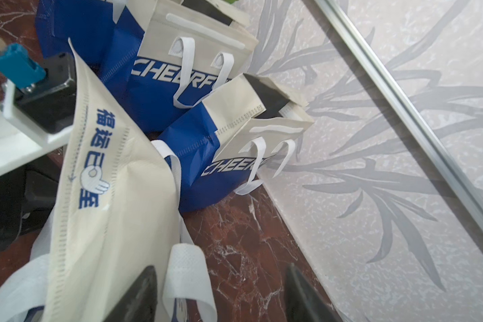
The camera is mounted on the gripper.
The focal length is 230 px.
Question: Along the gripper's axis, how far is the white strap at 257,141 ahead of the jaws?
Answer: 23.0 centimeters.

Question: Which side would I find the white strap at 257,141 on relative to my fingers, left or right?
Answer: Right.

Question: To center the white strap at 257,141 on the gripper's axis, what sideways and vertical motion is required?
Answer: Right: 5.1 centimeters, then down: 5.2 centimeters.

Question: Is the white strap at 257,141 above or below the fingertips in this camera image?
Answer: Above.

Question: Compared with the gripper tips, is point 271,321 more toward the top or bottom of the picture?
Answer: Bottom.

